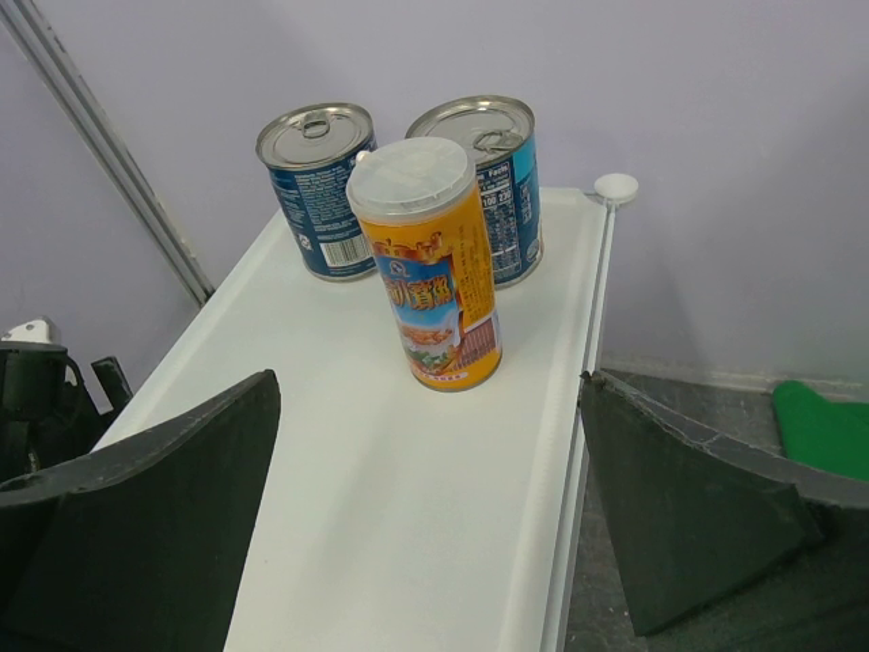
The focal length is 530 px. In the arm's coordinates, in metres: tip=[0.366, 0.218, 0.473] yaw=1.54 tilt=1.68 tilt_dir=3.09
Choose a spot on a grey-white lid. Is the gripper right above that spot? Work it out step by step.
Grey-white lid: pixel (308, 136)
Going straight down, the gripper lands at: (480, 584)
Gap right in the image ≈ -0.095 m
Gap up in the image ≈ 0.277 m
Image right, in the arm's axes = (cos(yaw), sin(yaw)) = (cos(1.54), sin(1.54)) = (0.031, 1.000)
Image up, in the arm's axes = (-sin(yaw), cos(yaw)) = (-1.000, 0.031)
Move = gap right × image right + gap up × image up = -0.095 × (0.031, 1.000) + 0.277 × (-1.000, 0.031) = (-0.280, -0.086) m
Goal = tip + move = (0.366, 0.218) + (-0.280, -0.086) = (0.086, 0.132) m
Length of the move = √((-0.280)² + (-0.086)²) = 0.293 m
Lined up (within 0.02 m)? 0.293 ≥ 0.02, so no
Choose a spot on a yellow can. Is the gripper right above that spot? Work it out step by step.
Yellow can: pixel (412, 189)
Going straight down, the gripper lands at: (480, 584)
Gap right in the image ≈ -0.009 m
Gap up in the image ≈ 0.131 m
Image right, in the arm's axes = (cos(yaw), sin(yaw)) = (cos(1.54), sin(1.54)) = (0.031, 1.000)
Image up, in the arm's axes = (-sin(yaw), cos(yaw)) = (-1.000, 0.031)
Move = gap right × image right + gap up × image up = -0.009 × (0.031, 1.000) + 0.131 × (-1.000, 0.031) = (-0.131, -0.005) m
Goal = tip + move = (0.366, 0.218) + (-0.131, -0.005) = (0.235, 0.213) m
Length of the move = √((-0.131)² + (-0.005)²) = 0.131 m
Lined up (within 0.02 m)? 0.131 ≥ 0.02, so no
